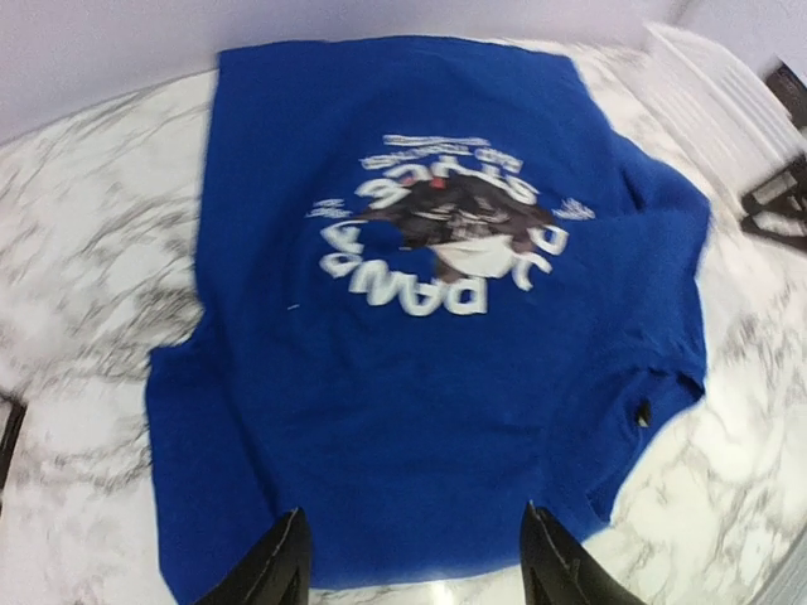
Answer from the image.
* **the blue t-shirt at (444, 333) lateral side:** right
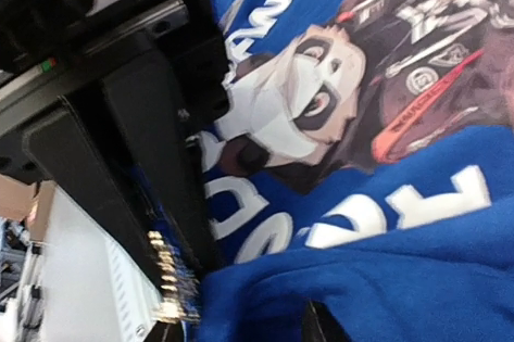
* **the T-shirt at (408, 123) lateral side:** right
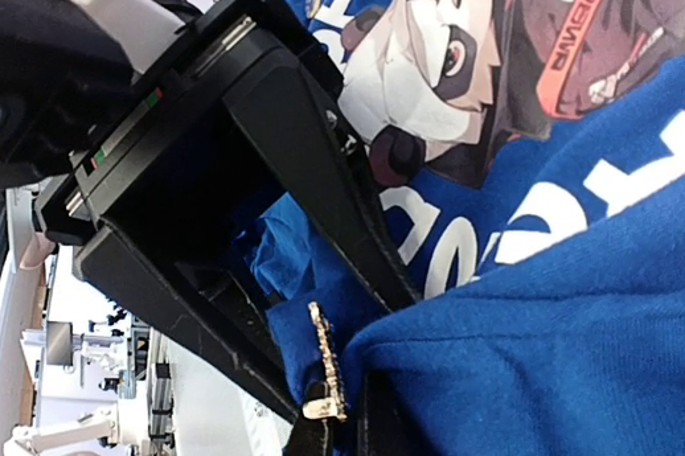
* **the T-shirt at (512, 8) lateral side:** right
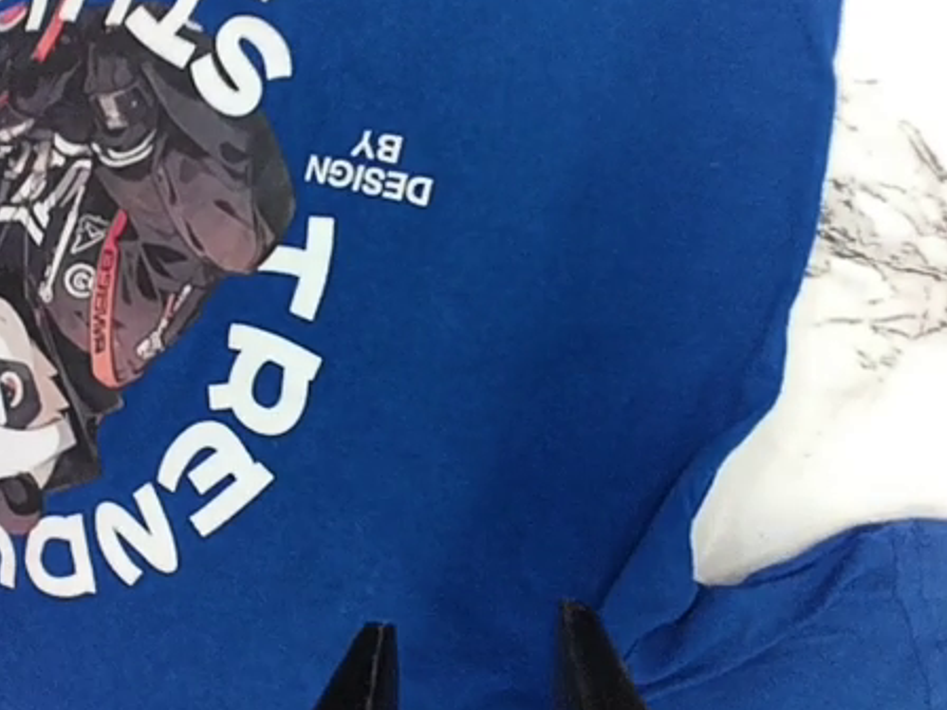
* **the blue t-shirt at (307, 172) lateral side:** left
